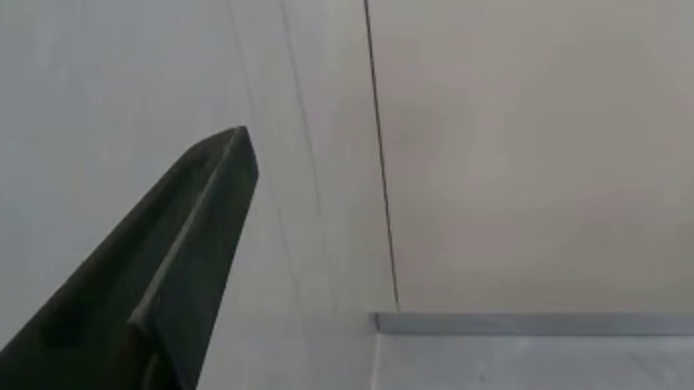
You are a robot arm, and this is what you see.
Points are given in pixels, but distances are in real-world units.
Between point (495, 201) and point (335, 167), the distance is 17.5 centimeters.
The scene depth at point (279, 147) is 42.3 centimeters.
Ranking point (335, 167) and point (189, 47) by depth, the farther comes out as point (335, 167).
The range offset of point (619, 217) beyond point (313, 29) is 15.7 centimeters.
Seen from the camera, point (321, 359) lies at a depth of 56.4 centimeters.
The camera sees point (495, 201) at a depth of 64.7 centimeters.
